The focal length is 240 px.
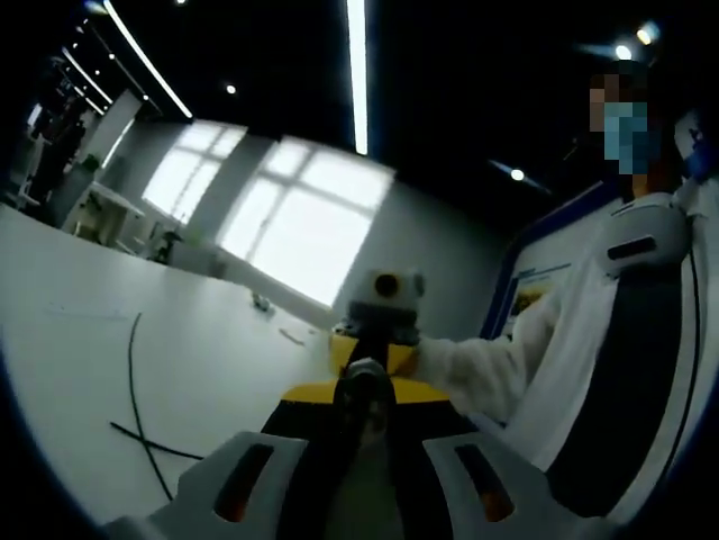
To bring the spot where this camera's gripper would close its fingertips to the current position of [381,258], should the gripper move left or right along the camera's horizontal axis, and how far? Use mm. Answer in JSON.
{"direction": "right", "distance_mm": 193}

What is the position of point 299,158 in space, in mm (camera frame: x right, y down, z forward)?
(-793, -1415, 2686)

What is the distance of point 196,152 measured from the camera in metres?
2.704

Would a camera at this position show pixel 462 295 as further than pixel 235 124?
No

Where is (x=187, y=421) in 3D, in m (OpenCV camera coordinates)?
(-0.308, 0.264, 0.268)

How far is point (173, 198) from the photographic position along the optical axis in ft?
8.549

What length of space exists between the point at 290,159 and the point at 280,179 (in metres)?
0.308

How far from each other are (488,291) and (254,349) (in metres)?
2.394

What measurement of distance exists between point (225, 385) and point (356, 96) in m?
2.062

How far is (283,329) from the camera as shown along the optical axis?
52.81 inches

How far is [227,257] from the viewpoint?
251.1 centimetres

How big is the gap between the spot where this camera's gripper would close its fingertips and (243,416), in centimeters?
45.2

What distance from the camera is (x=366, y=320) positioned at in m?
0.252

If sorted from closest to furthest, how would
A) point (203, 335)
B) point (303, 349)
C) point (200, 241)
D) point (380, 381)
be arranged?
1. point (380, 381)
2. point (203, 335)
3. point (303, 349)
4. point (200, 241)

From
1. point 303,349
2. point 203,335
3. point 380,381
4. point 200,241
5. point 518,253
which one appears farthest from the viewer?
point 200,241

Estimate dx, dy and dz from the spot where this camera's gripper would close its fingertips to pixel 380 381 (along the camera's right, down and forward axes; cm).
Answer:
(0.5, -0.6, -1.2)

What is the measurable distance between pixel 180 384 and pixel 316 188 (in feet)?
8.393

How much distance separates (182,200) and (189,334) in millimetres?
3109

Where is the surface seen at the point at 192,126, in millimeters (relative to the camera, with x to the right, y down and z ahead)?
(-2962, -2514, 2781)

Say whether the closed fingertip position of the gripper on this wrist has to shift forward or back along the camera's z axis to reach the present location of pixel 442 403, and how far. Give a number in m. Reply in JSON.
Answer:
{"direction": "back", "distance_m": 0.034}

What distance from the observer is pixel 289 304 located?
2.434 metres

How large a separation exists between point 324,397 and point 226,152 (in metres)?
3.669

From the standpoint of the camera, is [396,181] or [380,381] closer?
[380,381]

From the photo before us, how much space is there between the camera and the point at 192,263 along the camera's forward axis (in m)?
1.354

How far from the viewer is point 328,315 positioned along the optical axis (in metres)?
2.411

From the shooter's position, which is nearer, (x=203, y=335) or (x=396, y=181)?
(x=203, y=335)

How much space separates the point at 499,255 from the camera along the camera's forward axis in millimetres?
2436
